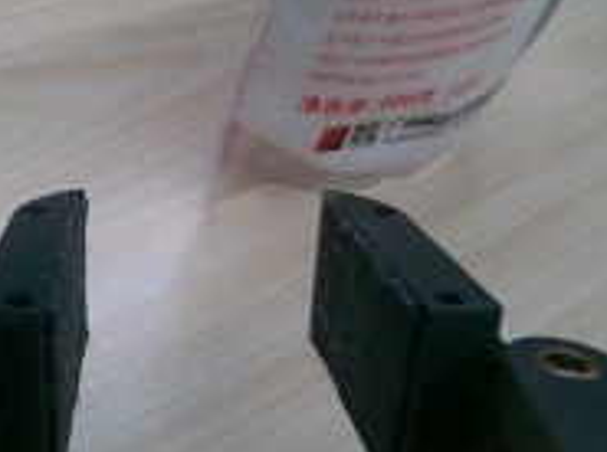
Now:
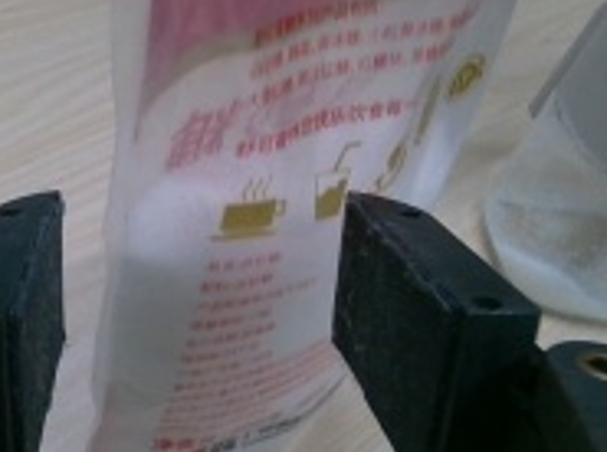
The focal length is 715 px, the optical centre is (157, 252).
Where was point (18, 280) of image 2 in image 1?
on the gripper
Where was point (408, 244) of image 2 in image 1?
on the gripper
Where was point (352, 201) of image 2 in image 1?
on the gripper
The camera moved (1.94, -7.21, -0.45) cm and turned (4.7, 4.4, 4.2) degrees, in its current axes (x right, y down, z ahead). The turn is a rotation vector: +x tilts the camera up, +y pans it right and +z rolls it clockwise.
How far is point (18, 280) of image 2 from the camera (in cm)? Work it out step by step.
Match in image 1: it moves with the camera, so can't triangulate
Estimated depth ≈ 8.6 cm
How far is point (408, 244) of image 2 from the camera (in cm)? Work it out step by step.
Match in image 1: it moves with the camera, so can't triangulate
Estimated depth ≈ 9.2 cm
